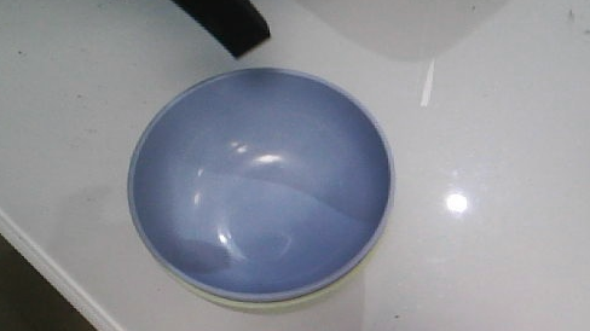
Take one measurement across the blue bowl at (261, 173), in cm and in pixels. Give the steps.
Actual size: about 13.5 cm
Opposite edges: (128, 186), (392, 186)
Size in the image = 392 - 128 = 264 px
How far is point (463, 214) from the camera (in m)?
0.391
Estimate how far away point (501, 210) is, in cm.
39.3
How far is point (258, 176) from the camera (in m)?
0.367
